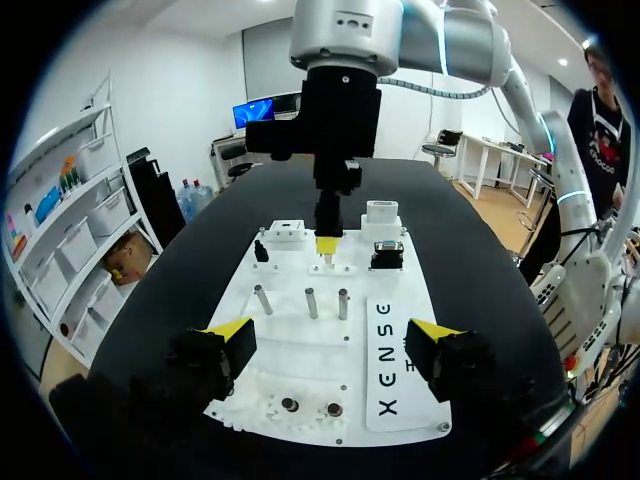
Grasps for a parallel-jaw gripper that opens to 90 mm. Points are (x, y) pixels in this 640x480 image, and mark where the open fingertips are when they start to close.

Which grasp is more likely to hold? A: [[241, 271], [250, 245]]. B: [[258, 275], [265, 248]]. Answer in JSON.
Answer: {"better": "B", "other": "misses"}

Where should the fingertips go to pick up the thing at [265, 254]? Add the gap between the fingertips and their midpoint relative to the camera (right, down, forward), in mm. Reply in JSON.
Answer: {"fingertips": [[257, 271], [268, 251]], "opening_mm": 43, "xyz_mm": [-89, 22, 274]}

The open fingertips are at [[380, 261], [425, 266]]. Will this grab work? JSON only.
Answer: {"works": false, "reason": "finger_hits_object"}

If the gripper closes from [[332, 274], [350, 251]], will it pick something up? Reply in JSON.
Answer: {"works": false, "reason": "misses"}

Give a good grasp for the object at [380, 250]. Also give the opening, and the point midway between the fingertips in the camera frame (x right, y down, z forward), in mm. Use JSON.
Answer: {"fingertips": [[359, 262], [412, 265]], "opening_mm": 67, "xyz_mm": [70, 24, 251]}

